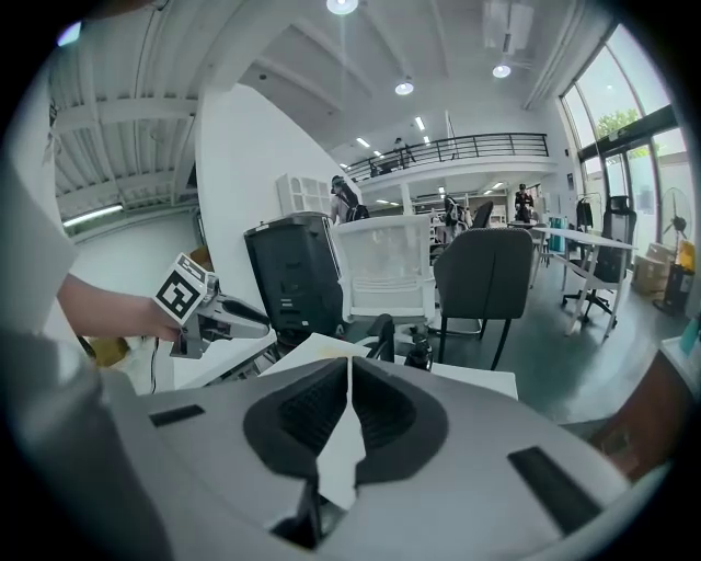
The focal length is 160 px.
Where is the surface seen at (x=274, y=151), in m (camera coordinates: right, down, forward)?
(-1.168, -1.924, 2.042)

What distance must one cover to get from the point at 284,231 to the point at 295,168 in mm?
2120

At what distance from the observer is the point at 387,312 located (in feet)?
2.639

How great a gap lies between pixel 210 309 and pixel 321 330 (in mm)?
1069

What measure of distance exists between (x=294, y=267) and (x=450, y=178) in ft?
18.925

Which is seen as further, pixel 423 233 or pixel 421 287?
pixel 421 287

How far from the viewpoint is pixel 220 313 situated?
8.71 inches

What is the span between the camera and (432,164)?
4.303m

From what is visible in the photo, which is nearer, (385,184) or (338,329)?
(338,329)

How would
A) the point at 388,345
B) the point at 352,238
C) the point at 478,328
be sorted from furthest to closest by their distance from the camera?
the point at 478,328 > the point at 352,238 > the point at 388,345

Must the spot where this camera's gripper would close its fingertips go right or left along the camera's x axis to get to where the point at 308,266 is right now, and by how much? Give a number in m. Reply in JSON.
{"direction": "left", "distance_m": 0.280}

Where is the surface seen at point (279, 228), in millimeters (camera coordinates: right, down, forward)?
(-473, -327, 1032)

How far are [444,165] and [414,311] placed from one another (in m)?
5.575

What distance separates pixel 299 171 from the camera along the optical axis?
2.503 m

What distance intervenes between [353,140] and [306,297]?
587.3 cm

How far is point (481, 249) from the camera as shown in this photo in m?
0.502

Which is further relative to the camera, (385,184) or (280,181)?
(385,184)

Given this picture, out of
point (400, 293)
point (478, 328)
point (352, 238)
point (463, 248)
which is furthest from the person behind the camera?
point (478, 328)

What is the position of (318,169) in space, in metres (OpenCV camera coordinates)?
(-0.635, -2.114, 2.871)

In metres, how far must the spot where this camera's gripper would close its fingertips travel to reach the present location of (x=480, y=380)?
0.441

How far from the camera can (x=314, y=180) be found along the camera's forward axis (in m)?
2.559

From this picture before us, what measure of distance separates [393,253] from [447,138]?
5.994 meters

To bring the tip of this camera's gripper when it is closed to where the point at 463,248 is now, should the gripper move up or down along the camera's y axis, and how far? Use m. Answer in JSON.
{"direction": "up", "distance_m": 0.160}

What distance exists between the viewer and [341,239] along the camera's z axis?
759 mm

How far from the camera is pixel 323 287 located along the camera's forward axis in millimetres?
1193

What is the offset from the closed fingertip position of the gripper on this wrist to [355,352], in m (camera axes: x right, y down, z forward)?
(0.023, 0.197, 0.418)

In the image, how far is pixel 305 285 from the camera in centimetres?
112.2
